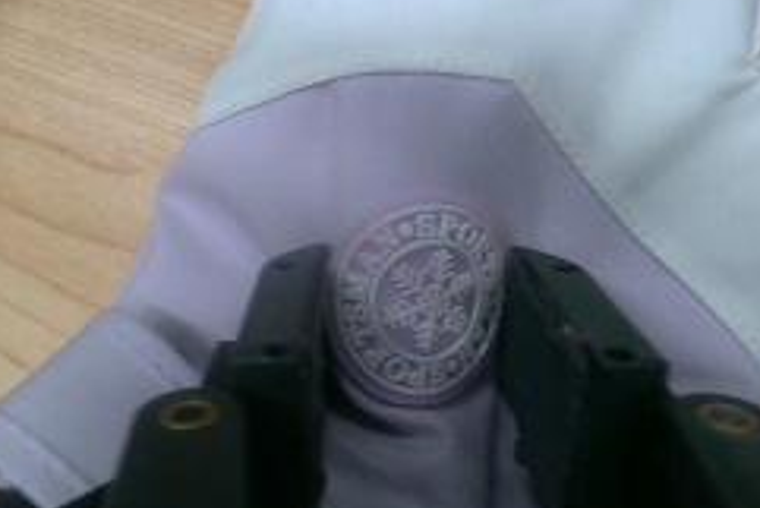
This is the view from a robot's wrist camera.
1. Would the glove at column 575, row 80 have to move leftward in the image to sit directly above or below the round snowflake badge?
yes
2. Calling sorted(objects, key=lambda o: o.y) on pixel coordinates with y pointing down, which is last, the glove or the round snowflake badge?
the round snowflake badge
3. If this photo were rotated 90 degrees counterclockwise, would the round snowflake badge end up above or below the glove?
below
